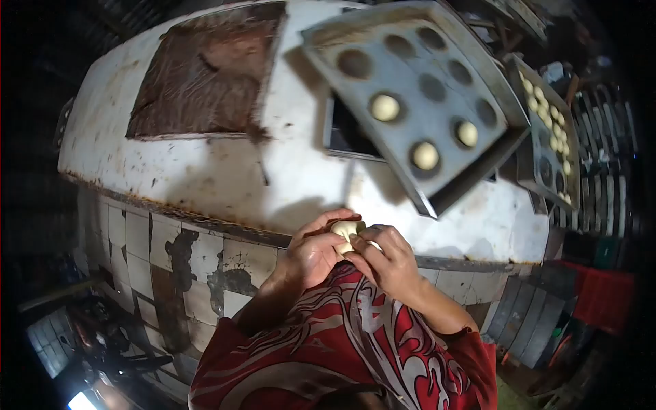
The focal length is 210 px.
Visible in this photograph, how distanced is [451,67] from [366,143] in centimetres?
30.6

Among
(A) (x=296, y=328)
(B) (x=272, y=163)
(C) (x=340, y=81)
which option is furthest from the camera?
(B) (x=272, y=163)

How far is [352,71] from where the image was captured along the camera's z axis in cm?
35.2

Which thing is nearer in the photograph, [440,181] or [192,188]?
[440,181]

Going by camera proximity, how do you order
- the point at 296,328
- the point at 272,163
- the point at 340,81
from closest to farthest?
the point at 296,328 < the point at 340,81 < the point at 272,163

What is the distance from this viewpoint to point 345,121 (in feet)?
1.384

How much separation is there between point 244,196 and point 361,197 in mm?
250

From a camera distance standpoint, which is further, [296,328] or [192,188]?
[192,188]

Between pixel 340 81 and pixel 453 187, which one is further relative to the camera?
pixel 453 187

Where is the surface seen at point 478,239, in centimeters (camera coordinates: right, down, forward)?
(40.9, 8.8, 44.0)

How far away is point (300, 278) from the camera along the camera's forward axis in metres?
0.267

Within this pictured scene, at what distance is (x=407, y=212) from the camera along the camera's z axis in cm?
44.5

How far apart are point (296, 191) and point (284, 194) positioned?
0.088 feet

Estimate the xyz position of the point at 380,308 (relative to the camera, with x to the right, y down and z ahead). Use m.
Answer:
(0.095, 0.173, 0.312)

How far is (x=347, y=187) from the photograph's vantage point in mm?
440

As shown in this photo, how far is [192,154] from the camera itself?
16.89 inches

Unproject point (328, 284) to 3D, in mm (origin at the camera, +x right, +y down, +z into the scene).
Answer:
(9, 159, 401)

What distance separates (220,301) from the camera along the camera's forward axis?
1309mm

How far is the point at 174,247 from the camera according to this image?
1312 mm

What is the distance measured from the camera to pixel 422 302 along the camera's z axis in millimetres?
272

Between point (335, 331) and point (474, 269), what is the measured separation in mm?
472

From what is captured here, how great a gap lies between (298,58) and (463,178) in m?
0.505

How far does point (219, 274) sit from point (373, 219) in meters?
1.296
